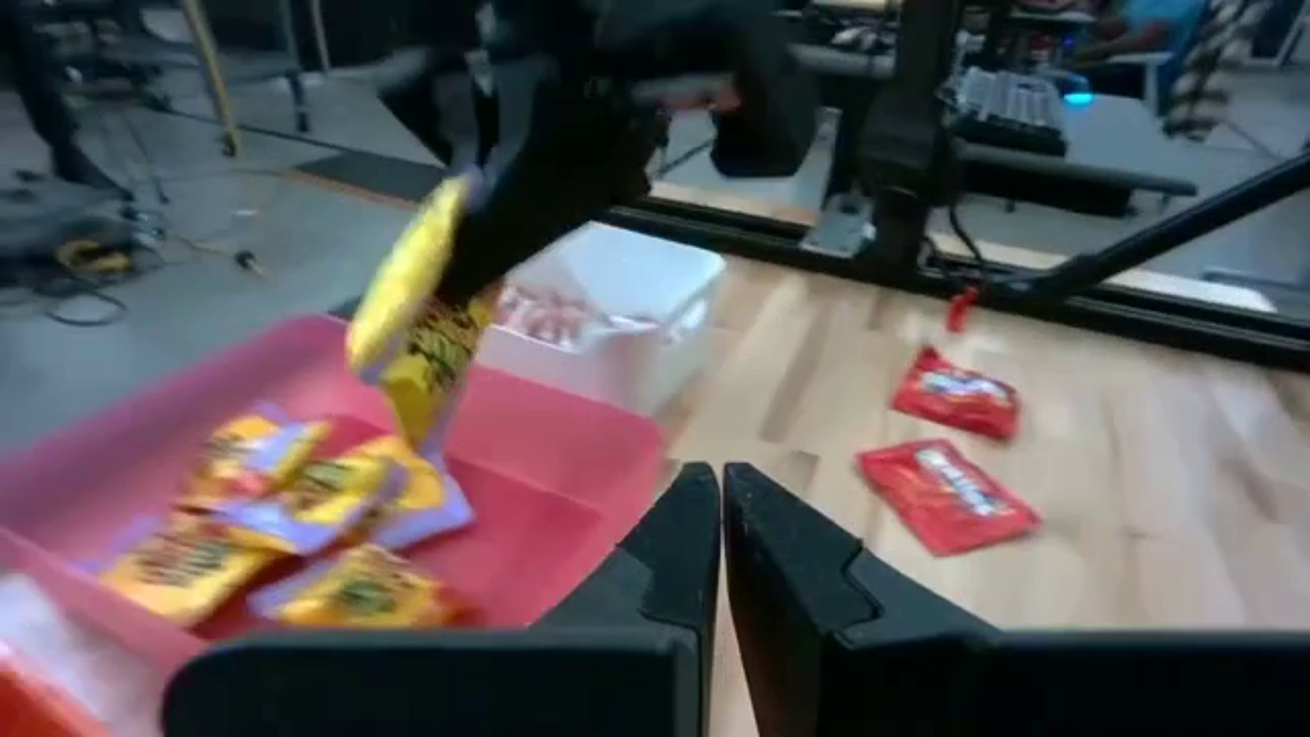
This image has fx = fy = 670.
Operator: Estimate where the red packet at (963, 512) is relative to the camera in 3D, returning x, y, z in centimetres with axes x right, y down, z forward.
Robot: [17.2, 7.9, 37.6]
